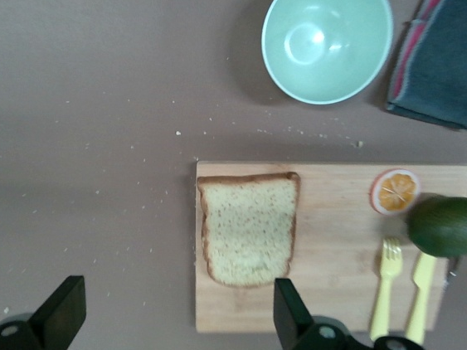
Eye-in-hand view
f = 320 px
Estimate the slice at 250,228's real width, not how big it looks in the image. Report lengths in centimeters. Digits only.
10.8
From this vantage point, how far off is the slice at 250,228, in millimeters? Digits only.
372
